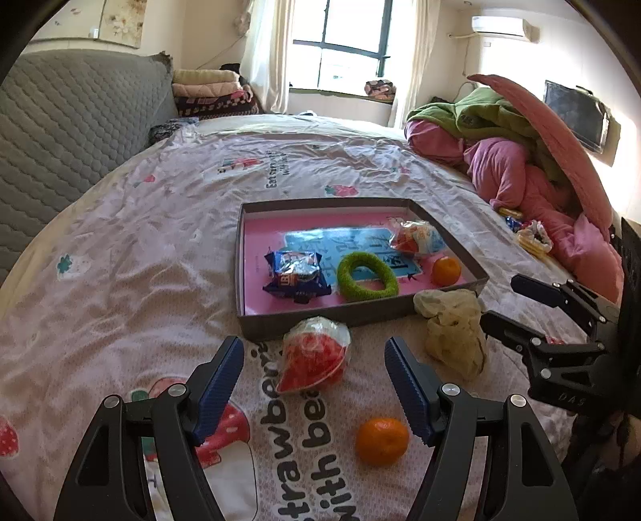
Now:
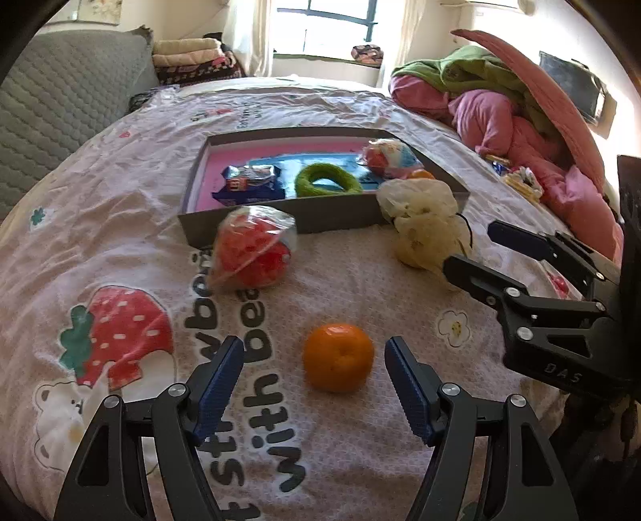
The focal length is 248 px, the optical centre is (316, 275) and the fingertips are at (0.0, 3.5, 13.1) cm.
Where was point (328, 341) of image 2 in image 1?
[378, 435]
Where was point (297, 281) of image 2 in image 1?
[348, 381]
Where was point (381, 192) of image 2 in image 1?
[417, 298]
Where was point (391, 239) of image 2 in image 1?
[423, 335]
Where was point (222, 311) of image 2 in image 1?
[290, 408]
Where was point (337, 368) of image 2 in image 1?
[383, 453]
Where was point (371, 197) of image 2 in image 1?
[408, 299]
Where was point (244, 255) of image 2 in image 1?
[315, 374]
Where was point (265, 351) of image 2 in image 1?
[325, 438]
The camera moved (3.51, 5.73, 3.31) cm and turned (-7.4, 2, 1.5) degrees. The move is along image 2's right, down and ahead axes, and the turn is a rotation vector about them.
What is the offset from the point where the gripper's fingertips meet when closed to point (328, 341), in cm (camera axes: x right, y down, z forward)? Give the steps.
Match in image 1: (378, 435)
Lens distortion: too large to triangulate
Estimated depth ≈ 12.5 cm
Right of the camera = (x - centre x) × depth / focal length = (328 - 316) × 12.5 / 248 = 0.6 cm
Down from the camera = (y - centre y) × depth / focal length = (341 - 275) × 12.5 / 248 = 3.3 cm
Offset = (right, down, depth) - fingertips = (0.6, 3.3, 12.5) - (0.0, 3.5, 13.1) = (0.6, -0.2, -0.6) cm
Between the fingers? yes
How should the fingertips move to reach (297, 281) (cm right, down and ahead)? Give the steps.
Match in image 1: (348, 381)
Lens distortion: too large to triangulate
Estimated depth ≈ 17.1 cm
Right of the camera = (x - centre x) × depth / focal length = (297 - 316) × 17.1 / 248 = -1.3 cm
Down from the camera = (y - centre y) × depth / focal length = (281 - 275) × 17.1 / 248 = 0.4 cm
Offset = (right, down, depth) - fingertips = (-1.3, 0.4, 17.1) - (0.0, 3.5, 13.1) = (-1.3, -3.1, 4.0) cm
Between the fingers? no
